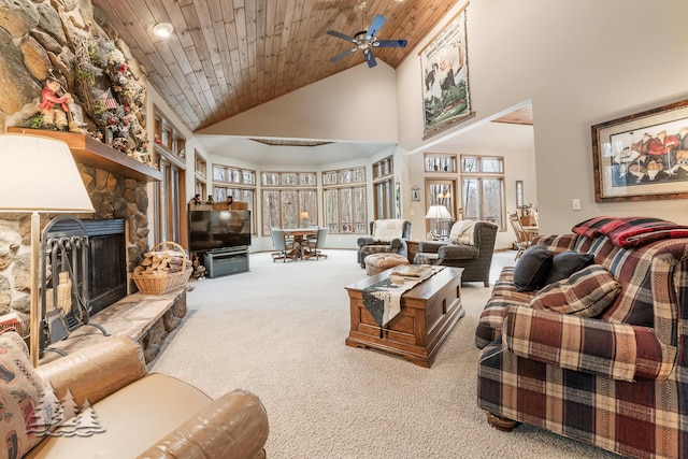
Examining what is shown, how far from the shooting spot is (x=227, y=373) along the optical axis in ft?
6.73

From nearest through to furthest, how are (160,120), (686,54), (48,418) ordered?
(48,418)
(686,54)
(160,120)

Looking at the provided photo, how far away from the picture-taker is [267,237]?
994 cm

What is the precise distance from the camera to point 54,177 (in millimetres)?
1167

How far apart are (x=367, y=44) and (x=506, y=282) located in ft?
13.2

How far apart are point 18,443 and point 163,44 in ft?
12.1

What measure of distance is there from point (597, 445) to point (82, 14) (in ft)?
13.2

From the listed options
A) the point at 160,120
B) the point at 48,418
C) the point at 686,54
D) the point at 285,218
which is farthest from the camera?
the point at 285,218

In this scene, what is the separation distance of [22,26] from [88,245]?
137cm

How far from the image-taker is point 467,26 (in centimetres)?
488

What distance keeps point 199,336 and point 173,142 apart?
382 cm

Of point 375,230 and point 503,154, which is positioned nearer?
point 375,230

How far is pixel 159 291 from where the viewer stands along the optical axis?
2.87 metres

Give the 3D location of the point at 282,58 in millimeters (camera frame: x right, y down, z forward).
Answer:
(-1029, -2846, 4980)

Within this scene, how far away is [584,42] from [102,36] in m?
4.66

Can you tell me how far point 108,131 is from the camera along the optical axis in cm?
244

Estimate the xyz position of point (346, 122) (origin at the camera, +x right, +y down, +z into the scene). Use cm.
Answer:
(6, -253, 704)

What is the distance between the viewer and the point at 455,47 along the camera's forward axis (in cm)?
521

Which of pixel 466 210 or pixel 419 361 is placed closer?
pixel 419 361

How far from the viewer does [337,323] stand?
2957mm

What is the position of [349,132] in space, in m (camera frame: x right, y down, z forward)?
(0.14, -2.28, 7.04)

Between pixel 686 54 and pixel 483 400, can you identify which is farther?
pixel 686 54

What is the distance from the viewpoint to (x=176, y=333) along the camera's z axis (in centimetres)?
278
